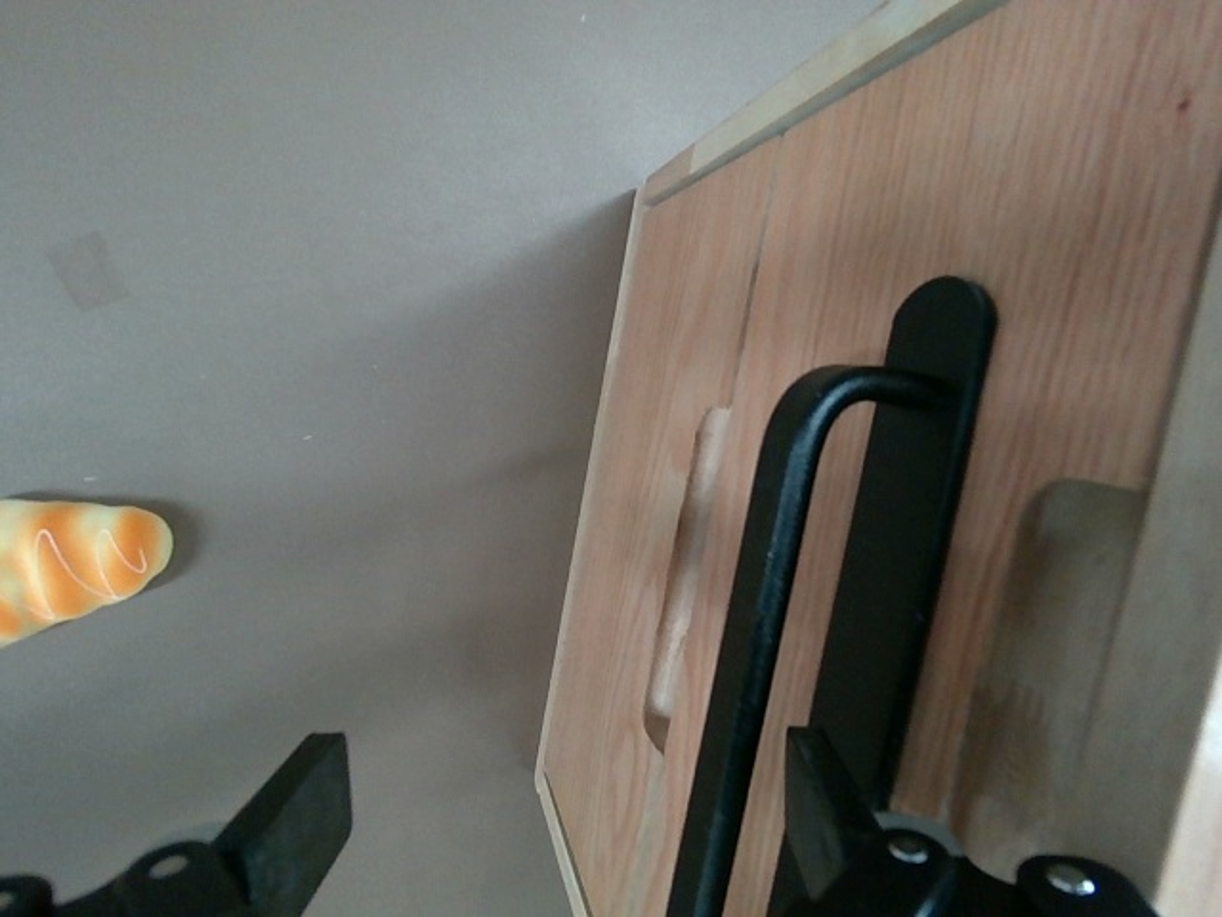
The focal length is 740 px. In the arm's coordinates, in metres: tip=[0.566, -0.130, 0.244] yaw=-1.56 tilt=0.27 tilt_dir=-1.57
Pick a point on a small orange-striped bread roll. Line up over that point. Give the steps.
Small orange-striped bread roll: at (67, 562)
Going straight down, the gripper lands at: (469, 497)
Offset right in the picture ≈ -0.172 m
Offset up in the picture ≈ -0.011 m
Picture right, in the arm's axes = (cos(yaw), sin(yaw)) = (cos(-1.56), sin(-1.56)) = (0.011, -1.000)
Picture up, in the arm's axes = (-sin(yaw), cos(yaw)) = (1.000, 0.011)
Move = offset right × picture right + offset up × picture up = -0.172 × (0.011, -1.000) + (-0.011) × (1.000, 0.011) = (-0.013, 0.172) m
Goal = tip + move = (0.566, -0.130) + (-0.013, 0.172) = (0.553, 0.042) m
Distance to move = √((-0.013)² + 0.172²) = 0.172 m
Lined up to begin with (within 0.02 m)? 0.172 ≥ 0.02, so no
